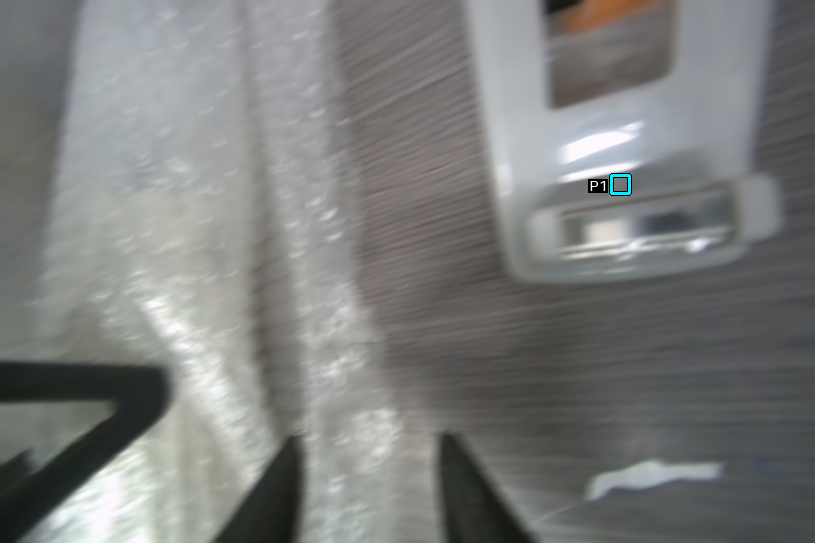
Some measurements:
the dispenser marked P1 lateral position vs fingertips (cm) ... 5.4 right
